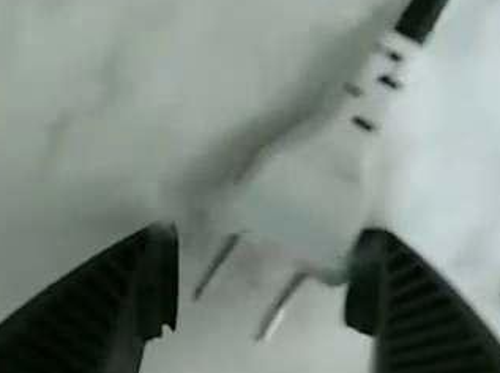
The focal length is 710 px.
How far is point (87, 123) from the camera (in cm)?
12.7
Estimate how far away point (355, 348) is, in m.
0.136
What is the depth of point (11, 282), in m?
0.137
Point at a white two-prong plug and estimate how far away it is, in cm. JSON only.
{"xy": [300, 200], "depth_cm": 12.4}
